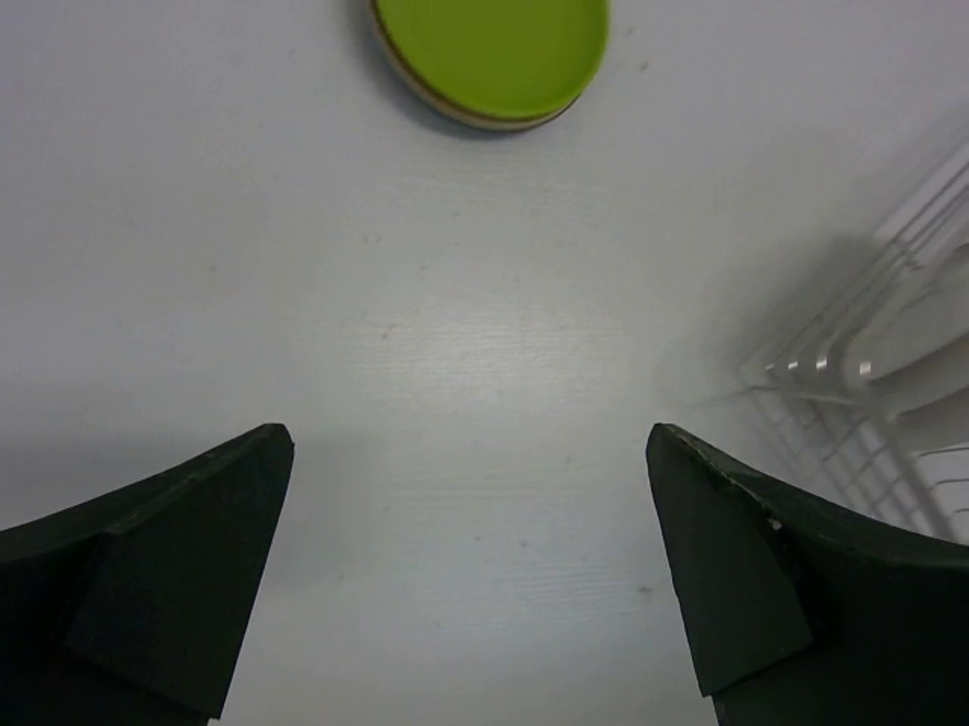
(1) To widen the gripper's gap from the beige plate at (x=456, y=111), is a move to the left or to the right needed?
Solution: right
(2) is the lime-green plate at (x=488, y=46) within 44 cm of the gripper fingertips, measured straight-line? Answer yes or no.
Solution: Yes.
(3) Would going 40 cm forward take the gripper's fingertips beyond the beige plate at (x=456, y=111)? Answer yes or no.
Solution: Yes.
